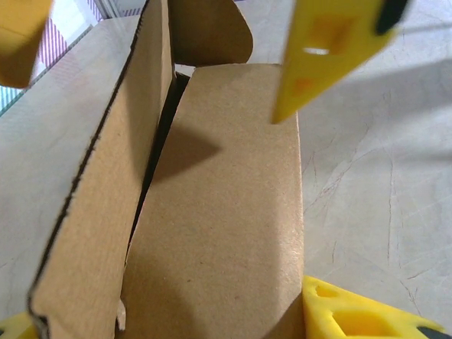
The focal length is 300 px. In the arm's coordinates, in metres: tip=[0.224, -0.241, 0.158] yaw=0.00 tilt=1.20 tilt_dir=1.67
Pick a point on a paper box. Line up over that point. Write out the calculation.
Paper box: pixel (217, 230)
Where the gripper would land: (207, 298)
Error right in the picture ≈ 0.008 m
Error up in the picture ≈ 0.010 m
Picture right, in the arm's axes = (cos(yaw), sin(yaw)) = (cos(0.00), sin(0.00)) = (1.000, 0.000)
Picture up, in the arm's axes = (-sin(yaw), cos(yaw)) = (0.000, 1.000)
Move = error right · picture right + error up · picture up = 0.008 · (1.000, 0.000) + 0.010 · (0.000, 1.000) = (0.008, 0.010) m
New position = tip + move = (0.224, -0.241) + (0.008, 0.010) = (0.232, -0.231) m
Distance to move = √(0.008² + 0.010²) = 0.013 m
Lined up already (within 0.02 m)? 0.013 < 0.02, so yes
